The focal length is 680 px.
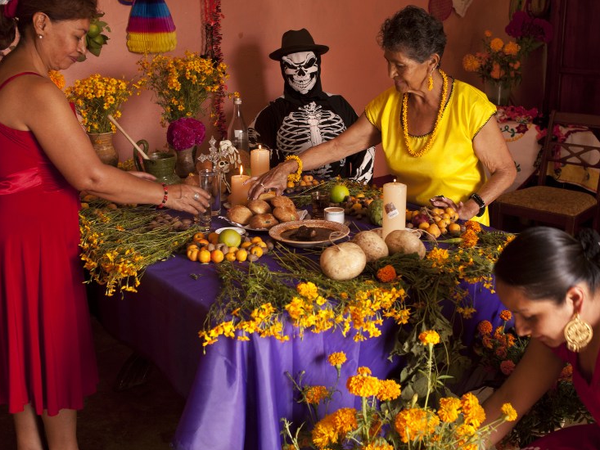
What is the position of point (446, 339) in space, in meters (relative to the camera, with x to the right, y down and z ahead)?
(0.41, 0.32, 1.91)

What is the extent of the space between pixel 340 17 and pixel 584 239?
12.3 ft

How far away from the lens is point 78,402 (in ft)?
8.03

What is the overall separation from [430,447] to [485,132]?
1.75m

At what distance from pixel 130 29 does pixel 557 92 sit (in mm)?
3600

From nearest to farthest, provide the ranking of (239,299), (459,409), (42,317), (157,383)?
1. (459,409)
2. (239,299)
3. (42,317)
4. (157,383)

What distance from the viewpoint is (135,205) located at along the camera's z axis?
2.78 meters

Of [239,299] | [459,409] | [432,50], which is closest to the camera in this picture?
[459,409]

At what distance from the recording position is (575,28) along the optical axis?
549cm

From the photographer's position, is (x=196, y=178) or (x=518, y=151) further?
(x=518, y=151)

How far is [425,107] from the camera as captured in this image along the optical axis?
9.81 ft

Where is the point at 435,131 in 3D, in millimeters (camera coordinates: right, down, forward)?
(578, -401, 2911)

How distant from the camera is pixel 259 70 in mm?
4582

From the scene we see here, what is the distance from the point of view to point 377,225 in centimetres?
256

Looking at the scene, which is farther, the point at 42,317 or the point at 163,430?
the point at 163,430

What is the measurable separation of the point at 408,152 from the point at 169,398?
163 centimetres

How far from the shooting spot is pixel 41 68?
226 centimetres

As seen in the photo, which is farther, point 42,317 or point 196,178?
point 196,178

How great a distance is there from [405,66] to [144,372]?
75.5 inches

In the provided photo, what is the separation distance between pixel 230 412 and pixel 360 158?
2.39m

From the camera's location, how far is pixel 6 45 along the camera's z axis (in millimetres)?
2292

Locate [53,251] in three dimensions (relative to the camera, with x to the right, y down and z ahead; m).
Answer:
(-0.82, 0.09, 2.29)

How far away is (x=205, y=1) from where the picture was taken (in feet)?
13.7
